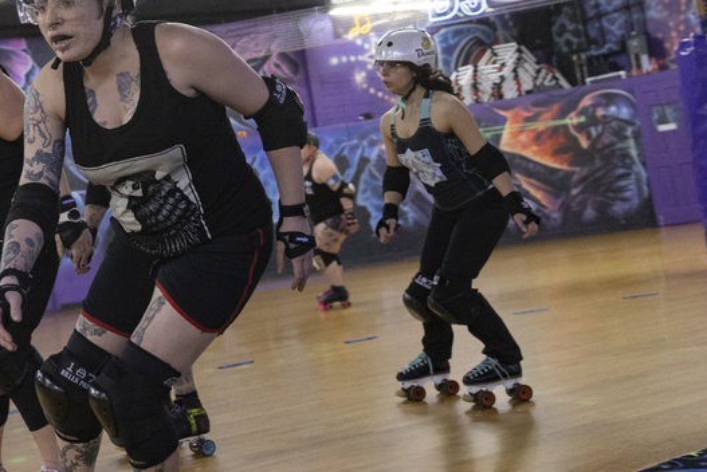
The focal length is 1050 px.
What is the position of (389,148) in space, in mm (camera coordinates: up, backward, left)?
(391, -4677, -159)

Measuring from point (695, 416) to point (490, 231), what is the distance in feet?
4.05

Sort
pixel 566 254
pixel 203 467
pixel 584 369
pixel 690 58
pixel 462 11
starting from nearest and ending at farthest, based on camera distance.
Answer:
pixel 203 467, pixel 584 369, pixel 690 58, pixel 566 254, pixel 462 11

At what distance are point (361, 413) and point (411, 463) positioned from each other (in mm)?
966

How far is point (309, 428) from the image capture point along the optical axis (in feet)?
13.8

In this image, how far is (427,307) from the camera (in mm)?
4515

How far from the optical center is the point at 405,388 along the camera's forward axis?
4515 mm

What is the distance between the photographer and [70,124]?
2.28 meters

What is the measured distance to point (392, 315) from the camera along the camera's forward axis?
8.06 metres

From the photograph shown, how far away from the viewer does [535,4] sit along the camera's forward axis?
49.0 ft

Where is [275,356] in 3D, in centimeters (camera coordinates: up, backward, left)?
(-77, -667, 50)

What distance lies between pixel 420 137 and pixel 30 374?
6.49ft

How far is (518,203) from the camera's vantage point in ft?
13.9

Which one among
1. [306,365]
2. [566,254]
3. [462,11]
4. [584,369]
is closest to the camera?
[584,369]

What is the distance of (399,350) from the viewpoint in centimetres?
614

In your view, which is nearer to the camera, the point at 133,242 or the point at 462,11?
the point at 133,242

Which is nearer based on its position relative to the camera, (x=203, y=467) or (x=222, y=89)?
(x=222, y=89)

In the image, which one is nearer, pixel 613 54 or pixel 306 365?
pixel 306 365

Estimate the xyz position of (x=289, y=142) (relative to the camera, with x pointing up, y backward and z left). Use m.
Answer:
(0.21, -2.40, 0.15)

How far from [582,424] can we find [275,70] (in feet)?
39.8

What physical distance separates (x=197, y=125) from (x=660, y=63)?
558 inches

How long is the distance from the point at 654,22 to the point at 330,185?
8.81 meters

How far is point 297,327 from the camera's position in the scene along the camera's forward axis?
26.8 feet
